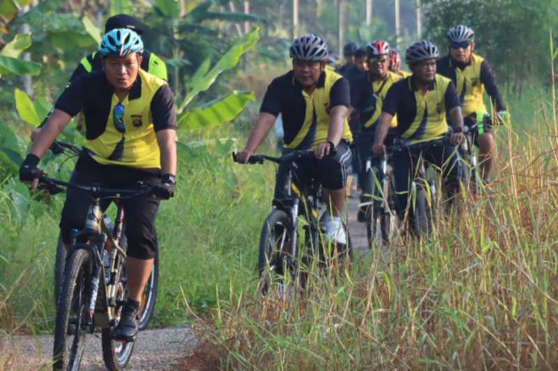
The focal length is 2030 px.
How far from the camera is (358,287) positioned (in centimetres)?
1033

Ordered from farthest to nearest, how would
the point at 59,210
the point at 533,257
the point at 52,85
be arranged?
the point at 52,85 > the point at 59,210 > the point at 533,257

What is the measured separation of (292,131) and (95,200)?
430cm

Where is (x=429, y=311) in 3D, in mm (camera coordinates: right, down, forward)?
(631, 530, 8537)

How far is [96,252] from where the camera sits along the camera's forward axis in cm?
978

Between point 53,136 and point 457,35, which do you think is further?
point 457,35

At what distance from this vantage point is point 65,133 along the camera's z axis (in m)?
18.6

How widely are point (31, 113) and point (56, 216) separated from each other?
0.94m

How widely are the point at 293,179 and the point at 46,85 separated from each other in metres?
17.9

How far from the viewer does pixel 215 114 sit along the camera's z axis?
19778mm

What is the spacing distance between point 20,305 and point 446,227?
322 cm

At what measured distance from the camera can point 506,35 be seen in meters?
35.5

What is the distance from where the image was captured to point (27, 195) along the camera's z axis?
1586 cm

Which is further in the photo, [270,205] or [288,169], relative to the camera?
[270,205]

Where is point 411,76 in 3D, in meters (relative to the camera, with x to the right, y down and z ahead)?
(1.11, -0.92, 17.04)

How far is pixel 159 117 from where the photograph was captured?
417 inches

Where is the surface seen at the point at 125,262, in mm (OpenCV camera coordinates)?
(-826, 416, 10917)

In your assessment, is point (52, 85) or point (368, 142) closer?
point (368, 142)

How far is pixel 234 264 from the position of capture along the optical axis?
608 inches

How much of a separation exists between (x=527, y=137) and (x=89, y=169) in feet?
9.44

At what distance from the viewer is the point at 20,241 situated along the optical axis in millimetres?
14649

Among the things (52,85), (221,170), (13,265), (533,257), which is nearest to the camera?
(533,257)

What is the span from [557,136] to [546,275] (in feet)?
6.13
